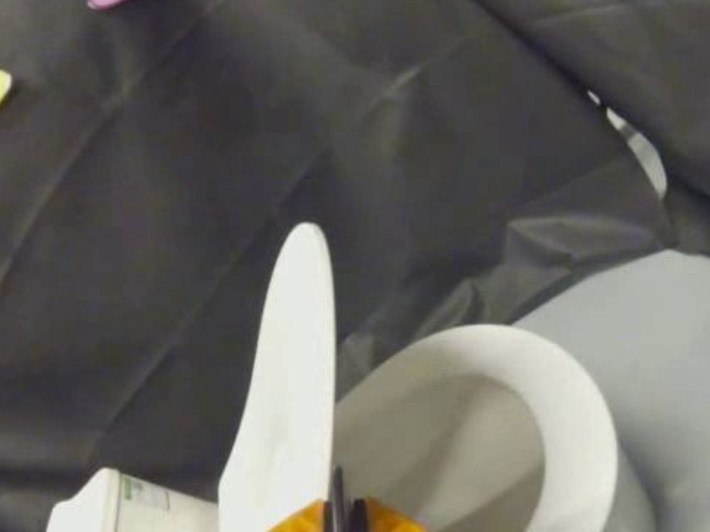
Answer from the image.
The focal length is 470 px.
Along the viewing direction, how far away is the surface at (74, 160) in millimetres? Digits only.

751

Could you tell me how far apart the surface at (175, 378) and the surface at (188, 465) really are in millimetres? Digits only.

348

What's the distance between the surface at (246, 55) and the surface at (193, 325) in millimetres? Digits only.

646

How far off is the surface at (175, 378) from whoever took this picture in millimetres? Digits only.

1013

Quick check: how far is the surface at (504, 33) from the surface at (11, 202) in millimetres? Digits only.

1012

